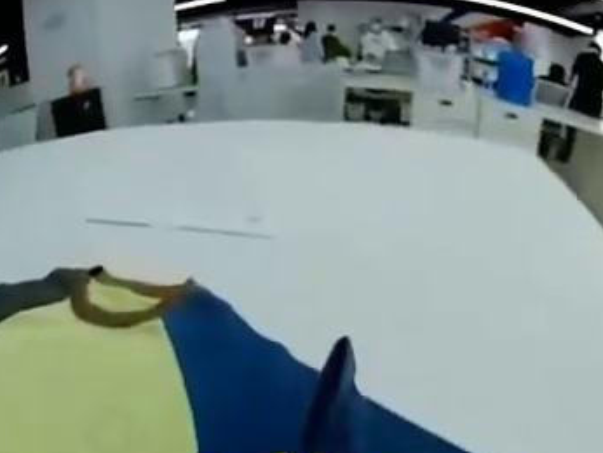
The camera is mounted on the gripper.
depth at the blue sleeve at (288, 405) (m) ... 0.198
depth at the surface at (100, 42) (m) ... 2.426
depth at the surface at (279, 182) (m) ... 0.535
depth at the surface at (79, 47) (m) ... 2.461
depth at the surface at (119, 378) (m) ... 0.209
